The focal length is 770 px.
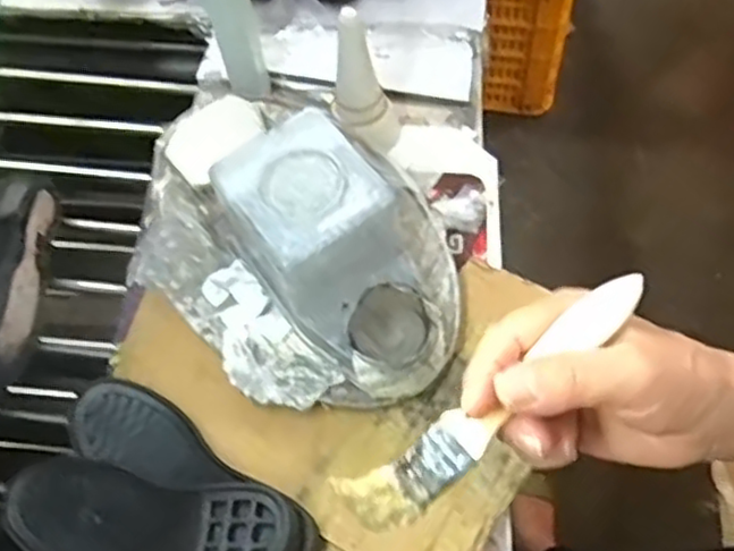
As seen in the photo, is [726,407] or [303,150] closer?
[726,407]

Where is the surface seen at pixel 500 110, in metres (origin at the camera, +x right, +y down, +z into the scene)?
(0.295, -0.364, 1.697)

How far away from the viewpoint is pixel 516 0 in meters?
1.429

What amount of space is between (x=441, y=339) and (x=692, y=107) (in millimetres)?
1448

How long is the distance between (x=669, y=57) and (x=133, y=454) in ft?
5.346

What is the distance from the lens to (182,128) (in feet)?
2.286

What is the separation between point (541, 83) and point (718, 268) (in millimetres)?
523

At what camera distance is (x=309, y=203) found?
54.8 cm

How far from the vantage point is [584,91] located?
70.42 inches

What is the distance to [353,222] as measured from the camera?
1.761 ft

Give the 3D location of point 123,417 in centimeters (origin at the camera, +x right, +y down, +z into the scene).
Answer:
(-19.1, 11.1, 61.0)

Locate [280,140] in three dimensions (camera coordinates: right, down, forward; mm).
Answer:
(-65, -102, 578)

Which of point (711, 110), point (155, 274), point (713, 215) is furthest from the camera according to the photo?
point (711, 110)

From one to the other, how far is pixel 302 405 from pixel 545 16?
1.107m

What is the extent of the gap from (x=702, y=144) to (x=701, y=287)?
467 millimetres

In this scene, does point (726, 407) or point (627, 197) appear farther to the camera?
point (627, 197)

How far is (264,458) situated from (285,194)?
0.679ft

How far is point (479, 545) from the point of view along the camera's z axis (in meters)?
0.538

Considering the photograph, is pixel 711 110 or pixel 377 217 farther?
pixel 711 110

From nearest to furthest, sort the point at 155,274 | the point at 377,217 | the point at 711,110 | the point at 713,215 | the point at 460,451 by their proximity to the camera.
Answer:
the point at 460,451
the point at 377,217
the point at 155,274
the point at 713,215
the point at 711,110

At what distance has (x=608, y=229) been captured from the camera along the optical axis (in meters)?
1.593

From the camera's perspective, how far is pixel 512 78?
1.620 metres

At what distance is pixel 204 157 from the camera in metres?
0.697
